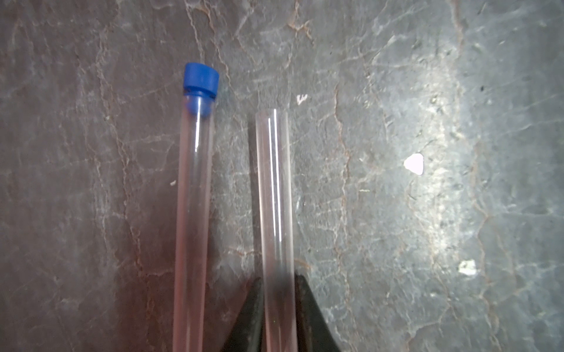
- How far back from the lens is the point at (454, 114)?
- around 8.8 cm
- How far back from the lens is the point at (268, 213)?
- around 9.9 cm
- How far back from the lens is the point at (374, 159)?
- around 9.3 cm
